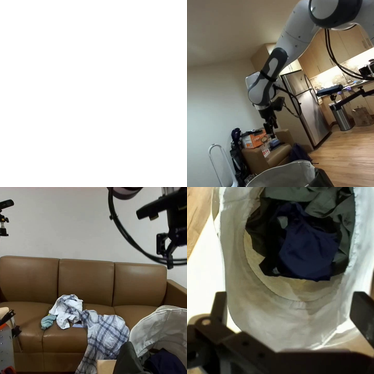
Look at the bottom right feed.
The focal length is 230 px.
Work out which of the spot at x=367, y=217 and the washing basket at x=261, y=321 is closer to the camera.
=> Should be the spot at x=367, y=217.
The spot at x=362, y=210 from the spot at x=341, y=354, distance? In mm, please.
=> About 403 mm apart.
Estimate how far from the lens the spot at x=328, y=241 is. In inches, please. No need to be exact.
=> Close to 26 in.
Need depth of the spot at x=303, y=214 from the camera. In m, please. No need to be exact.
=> About 0.63 m from the camera.
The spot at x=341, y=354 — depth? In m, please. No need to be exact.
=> That's 0.10 m.
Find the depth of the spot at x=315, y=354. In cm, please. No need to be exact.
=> It's about 10 cm away.
